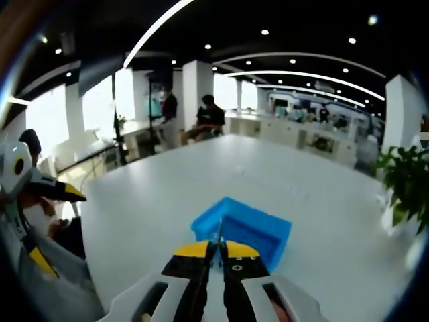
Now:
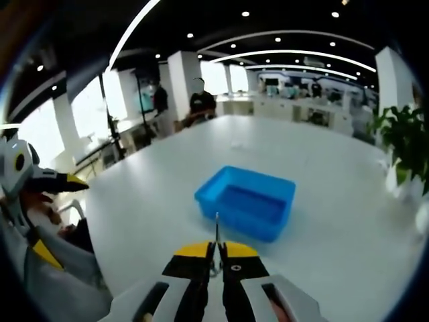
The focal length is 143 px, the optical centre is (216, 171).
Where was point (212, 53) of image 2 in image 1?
[226, 67]
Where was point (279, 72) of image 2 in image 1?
[289, 94]
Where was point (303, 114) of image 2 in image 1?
[309, 139]
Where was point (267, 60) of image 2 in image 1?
[279, 81]
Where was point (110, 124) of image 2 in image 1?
[116, 126]
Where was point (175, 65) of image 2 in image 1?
[189, 74]
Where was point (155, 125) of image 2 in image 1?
[161, 132]
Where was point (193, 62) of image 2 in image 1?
[207, 73]
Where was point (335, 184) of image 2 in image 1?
[331, 223]
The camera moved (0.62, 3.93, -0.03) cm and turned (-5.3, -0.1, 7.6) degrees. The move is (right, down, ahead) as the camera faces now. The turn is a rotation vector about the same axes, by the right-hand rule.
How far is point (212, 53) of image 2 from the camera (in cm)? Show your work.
In image 1: (226, 67)
Lens distortion: too large to triangulate
Depth ≈ 326.3 cm
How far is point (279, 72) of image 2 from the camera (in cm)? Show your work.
In image 1: (289, 94)
Lens distortion: too large to triangulate
Depth ≈ 409.6 cm
